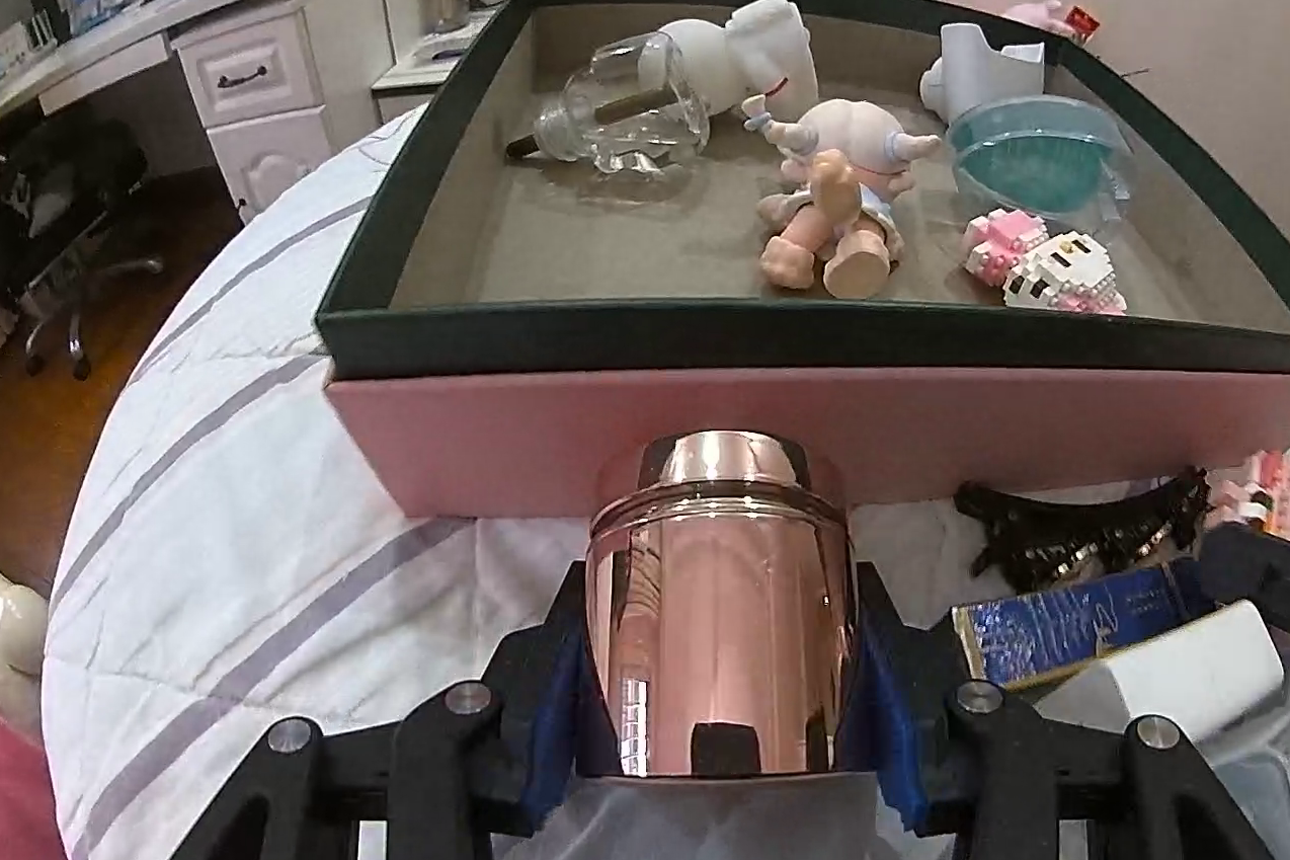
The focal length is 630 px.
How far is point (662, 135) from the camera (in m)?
0.197
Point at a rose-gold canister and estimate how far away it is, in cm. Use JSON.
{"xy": [717, 566], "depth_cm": 8.2}
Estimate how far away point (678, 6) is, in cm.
24.1
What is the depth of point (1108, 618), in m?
0.113
